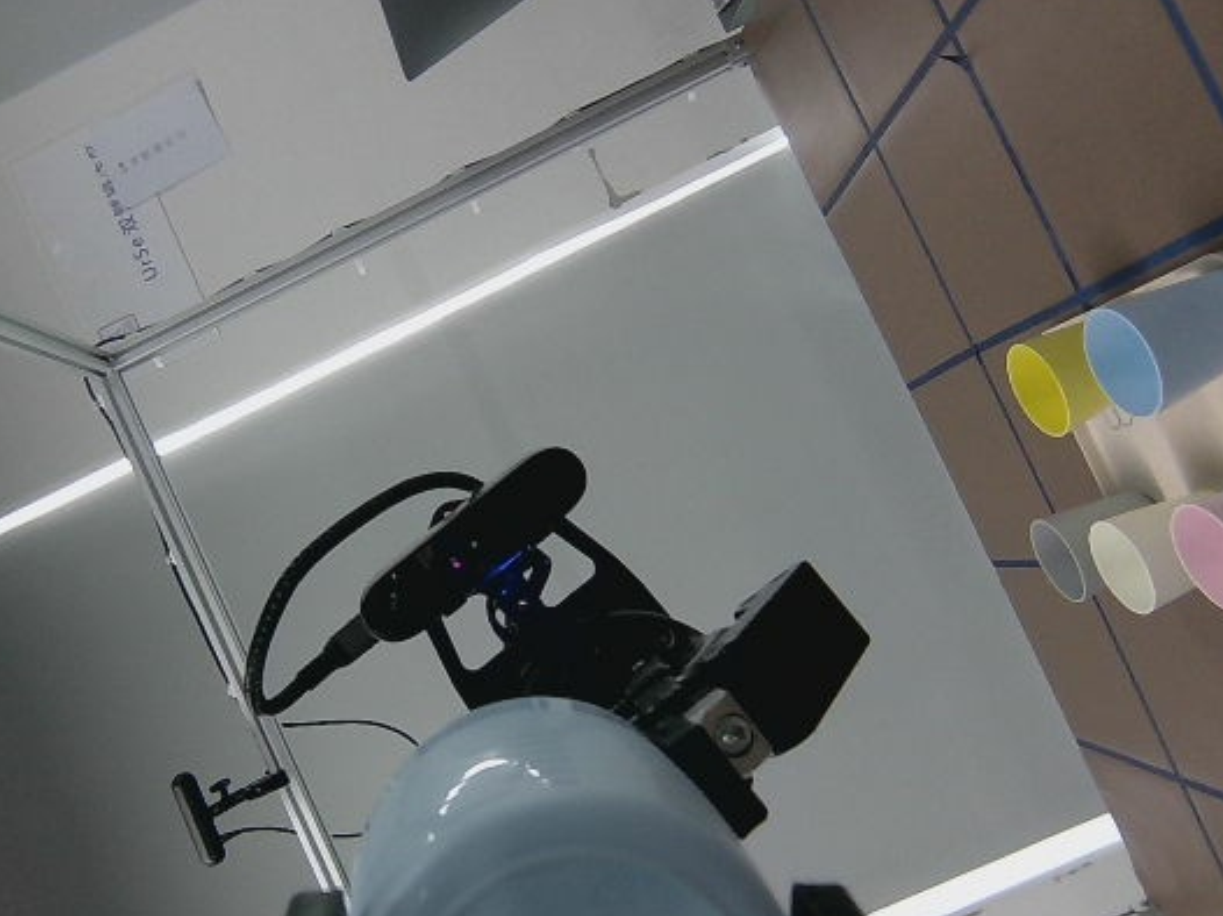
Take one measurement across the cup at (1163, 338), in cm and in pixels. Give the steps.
True span ≈ 6.9 cm
Edge pixels: (1150, 291), (1181, 399)
Span in pixels = √((1181 - 1150)² + (399 - 291)²) = 112 px
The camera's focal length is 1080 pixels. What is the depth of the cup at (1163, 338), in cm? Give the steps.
Distance = focal length · true span / span in pixels = 1080 · 6.9 / 112 = 66.5 cm
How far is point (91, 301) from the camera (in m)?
2.713
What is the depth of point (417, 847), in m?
0.149
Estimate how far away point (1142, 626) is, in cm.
101.8
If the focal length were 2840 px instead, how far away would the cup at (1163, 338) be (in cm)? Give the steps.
Distance = focal length · true span / span in pixels = 2840 · 6.9 / 112 = 175.0 cm
